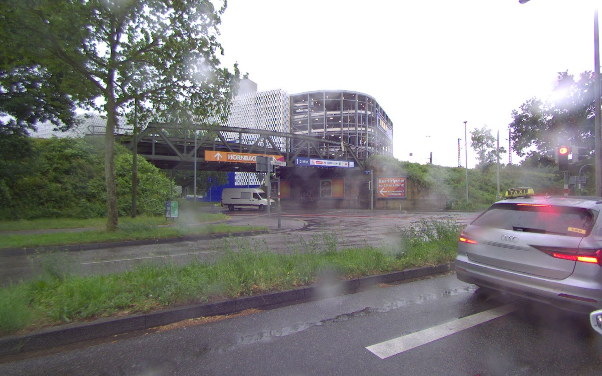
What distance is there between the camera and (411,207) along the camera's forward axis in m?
36.4

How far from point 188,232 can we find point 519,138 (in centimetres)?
6308

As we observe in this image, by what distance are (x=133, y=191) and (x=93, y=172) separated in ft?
18.6

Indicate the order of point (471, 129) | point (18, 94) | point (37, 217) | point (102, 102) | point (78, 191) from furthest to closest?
point (471, 129), point (78, 191), point (37, 217), point (18, 94), point (102, 102)

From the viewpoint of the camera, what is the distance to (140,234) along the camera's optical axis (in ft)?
35.3

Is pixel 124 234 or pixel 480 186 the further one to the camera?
pixel 480 186

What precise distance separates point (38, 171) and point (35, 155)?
2813 mm

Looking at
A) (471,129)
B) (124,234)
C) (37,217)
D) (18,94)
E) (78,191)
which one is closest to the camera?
(124,234)

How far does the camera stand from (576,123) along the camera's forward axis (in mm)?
47746

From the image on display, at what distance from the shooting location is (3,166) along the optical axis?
61.0ft

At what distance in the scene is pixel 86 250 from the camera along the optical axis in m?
9.81

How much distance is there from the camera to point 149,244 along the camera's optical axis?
10867mm

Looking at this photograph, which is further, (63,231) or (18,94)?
(18,94)

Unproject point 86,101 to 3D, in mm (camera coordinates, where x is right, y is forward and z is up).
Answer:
(-9840, 14424, 3804)

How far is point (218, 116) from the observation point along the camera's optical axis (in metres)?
15.4

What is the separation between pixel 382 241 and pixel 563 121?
58215mm

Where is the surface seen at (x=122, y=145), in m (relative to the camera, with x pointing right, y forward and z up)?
(-15.72, 27.63, 3.59)

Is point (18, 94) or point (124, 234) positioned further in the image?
point (18, 94)

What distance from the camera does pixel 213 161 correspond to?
121 feet

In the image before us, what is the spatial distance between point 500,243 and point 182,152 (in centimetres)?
3138

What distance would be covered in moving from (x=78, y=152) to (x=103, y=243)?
60.6 feet

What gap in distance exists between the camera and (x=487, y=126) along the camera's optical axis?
153 feet

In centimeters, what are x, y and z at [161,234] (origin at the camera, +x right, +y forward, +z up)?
(-500, 1121, -160)
